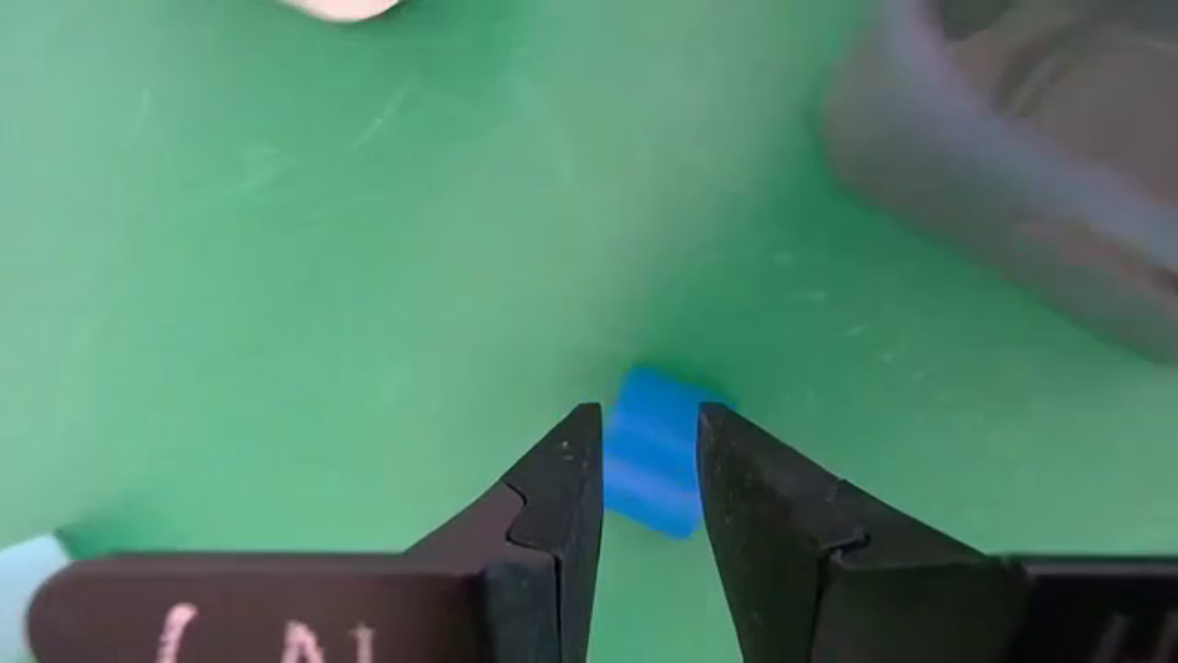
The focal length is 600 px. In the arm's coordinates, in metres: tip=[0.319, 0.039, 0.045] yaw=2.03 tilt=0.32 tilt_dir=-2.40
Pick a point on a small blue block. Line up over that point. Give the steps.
Small blue block: pixel (652, 448)
Spot straight below the gripper: (649, 413)
Error right in the image ≈ 0.000 m
Error up in the image ≈ -0.008 m
Image right, in the arm's axes = (cos(yaw), sin(yaw)) = (cos(2.03), sin(2.03)) = (-0.443, 0.896)
Image up, in the arm's axes = (-sin(yaw), cos(yaw)) = (-0.896, -0.443)
Move = error right × image right + error up × image up = 0.000 × (-0.443, 0.896) + (-0.008) × (-0.896, -0.443) = (0.007, 0.004) m
Target = tip + move = (0.319, 0.039) + (0.007, 0.004) = (0.326, 0.043) m
Length of the move = √(0.007² + 0.004²) = 0.008 m
Lined up already (within 0.02 m)? 0.008 < 0.02, so yes
